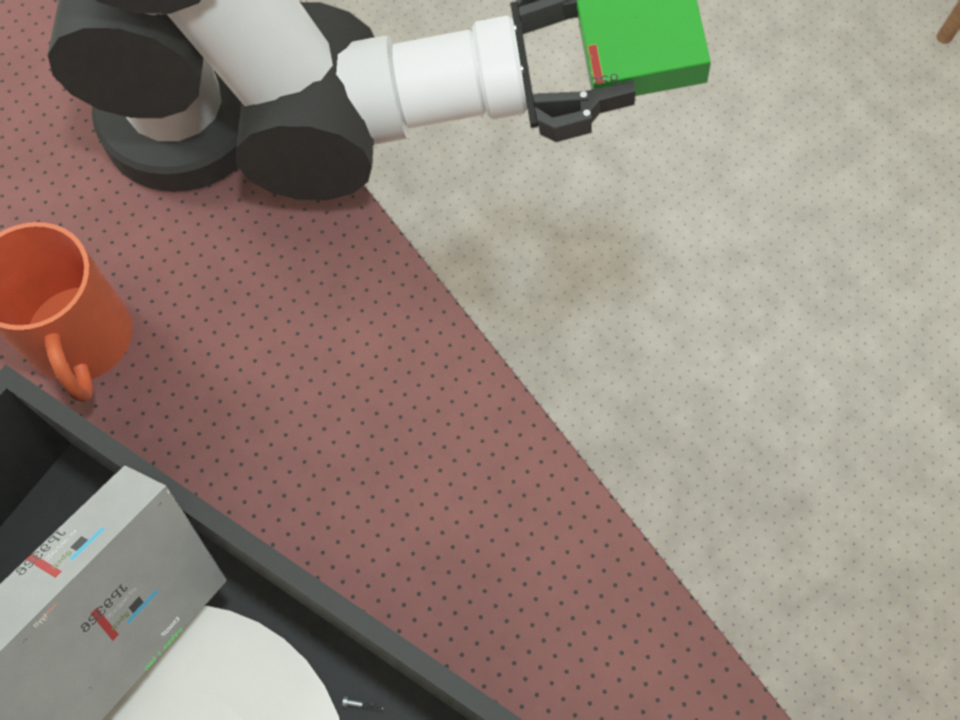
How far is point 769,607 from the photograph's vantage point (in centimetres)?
143.1

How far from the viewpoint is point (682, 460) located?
1.509 m

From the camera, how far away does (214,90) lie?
2.673 ft

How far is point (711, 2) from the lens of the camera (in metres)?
1.831

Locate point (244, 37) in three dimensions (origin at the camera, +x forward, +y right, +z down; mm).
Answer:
(686, -158, -216)

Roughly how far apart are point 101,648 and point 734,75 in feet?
4.944

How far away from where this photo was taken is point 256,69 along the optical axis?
27.81 inches

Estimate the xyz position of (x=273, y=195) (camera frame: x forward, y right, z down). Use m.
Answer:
(0.843, -0.170, -0.136)

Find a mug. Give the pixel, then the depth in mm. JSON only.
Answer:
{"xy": [44, 291], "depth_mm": 789}

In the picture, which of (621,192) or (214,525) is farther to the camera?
(621,192)

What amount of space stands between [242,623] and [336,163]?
1.103ft

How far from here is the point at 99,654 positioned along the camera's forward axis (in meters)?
0.588

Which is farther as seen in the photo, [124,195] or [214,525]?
[124,195]

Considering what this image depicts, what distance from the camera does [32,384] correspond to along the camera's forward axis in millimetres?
650

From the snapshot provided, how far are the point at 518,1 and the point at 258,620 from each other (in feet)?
1.611

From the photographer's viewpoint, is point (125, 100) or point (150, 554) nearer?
point (150, 554)

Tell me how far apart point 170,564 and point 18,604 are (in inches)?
3.52

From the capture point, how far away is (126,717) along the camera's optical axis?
24.73 inches
